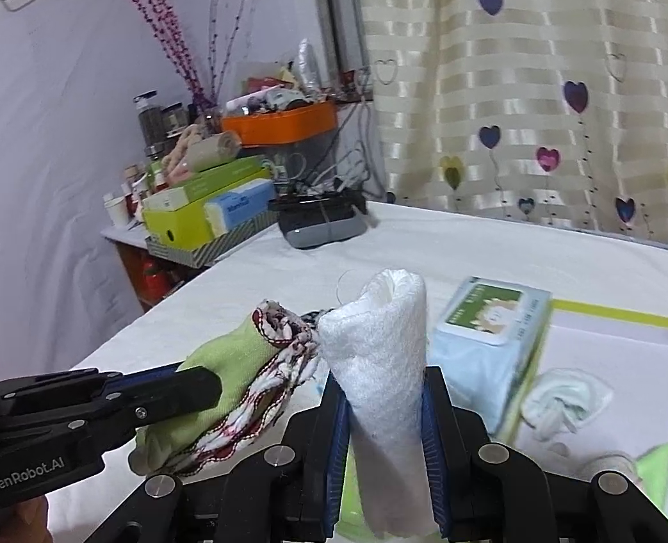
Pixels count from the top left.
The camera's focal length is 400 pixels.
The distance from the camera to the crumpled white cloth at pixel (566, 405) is 24 cm.
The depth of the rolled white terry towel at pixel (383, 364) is 10 cm.
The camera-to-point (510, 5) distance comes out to 55 cm.
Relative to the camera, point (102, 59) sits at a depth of 97 cm.
